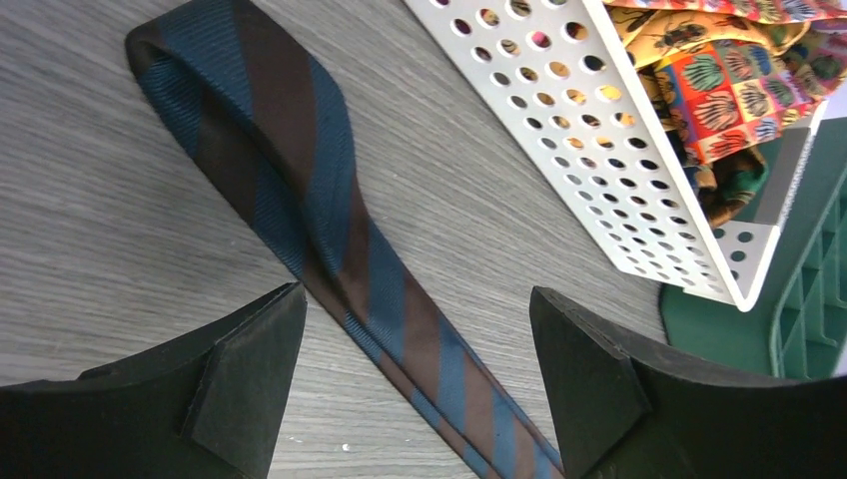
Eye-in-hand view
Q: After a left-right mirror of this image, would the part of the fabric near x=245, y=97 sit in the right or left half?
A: Right
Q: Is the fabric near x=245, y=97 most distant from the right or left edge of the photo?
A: Right
